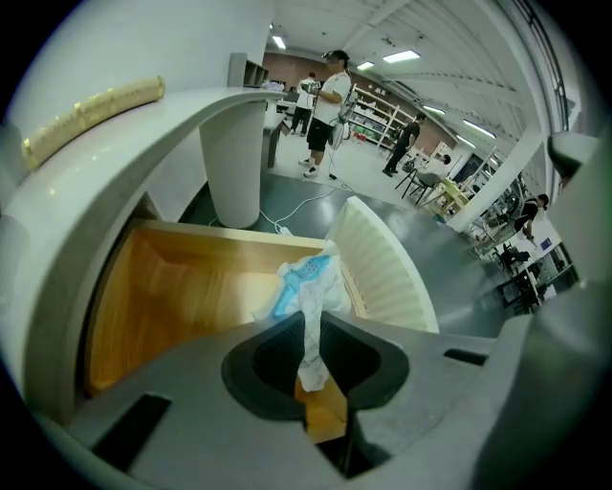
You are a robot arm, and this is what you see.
Can you tell how far the point at <181, 249> is from the camera (feet)? Tell me briefly.
0.6 feet from the camera.

Point to a crumpled white-and-blue wrapper, then give the depth in feet. If something is missing from the image, reply "N/A".
<304, 286>, 0.3 feet

